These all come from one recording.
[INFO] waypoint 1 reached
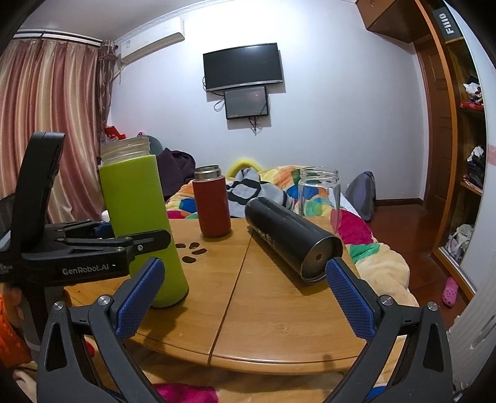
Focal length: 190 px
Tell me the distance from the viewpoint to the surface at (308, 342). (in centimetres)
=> It's about 13.5 centimetres away.
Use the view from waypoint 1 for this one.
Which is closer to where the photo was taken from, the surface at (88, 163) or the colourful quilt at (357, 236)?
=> Closer: the colourful quilt at (357, 236)
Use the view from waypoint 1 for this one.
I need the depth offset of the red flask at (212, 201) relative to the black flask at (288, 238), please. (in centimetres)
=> by 10.7 centimetres
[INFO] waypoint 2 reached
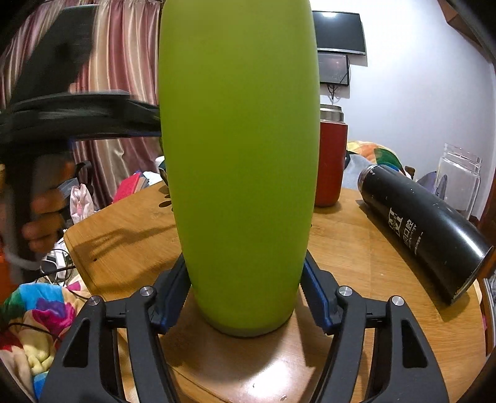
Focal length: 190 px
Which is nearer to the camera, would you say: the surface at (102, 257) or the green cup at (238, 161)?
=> Pretty sure it's the green cup at (238, 161).
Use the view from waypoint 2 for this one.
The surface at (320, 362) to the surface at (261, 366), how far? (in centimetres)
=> About 3.3 centimetres.
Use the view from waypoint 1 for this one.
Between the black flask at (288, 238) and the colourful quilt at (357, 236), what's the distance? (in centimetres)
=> My estimate is 37.5 centimetres.
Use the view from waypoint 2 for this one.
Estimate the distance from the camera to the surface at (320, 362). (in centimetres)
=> The surface at (320, 362) sits about 7.3 centimetres away.
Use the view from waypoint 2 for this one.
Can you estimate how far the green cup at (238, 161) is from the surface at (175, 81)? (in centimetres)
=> approx 3.3 centimetres
